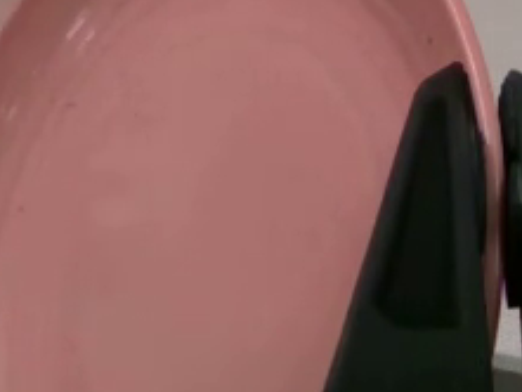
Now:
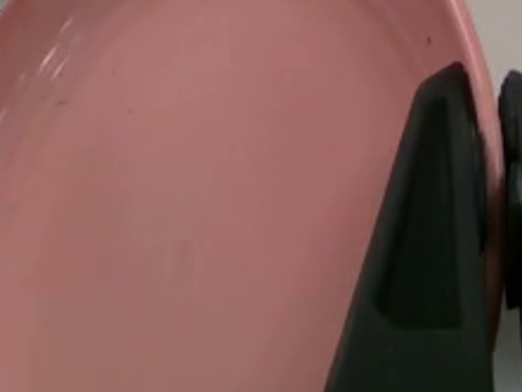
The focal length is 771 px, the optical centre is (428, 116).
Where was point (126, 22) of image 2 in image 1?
moved
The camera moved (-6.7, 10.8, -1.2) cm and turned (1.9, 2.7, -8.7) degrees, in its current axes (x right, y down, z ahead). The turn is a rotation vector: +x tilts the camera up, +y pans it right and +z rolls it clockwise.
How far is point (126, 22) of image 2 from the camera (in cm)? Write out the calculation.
In image 1: it moved, so can't triangulate
Estimated depth ~ 17.6 cm
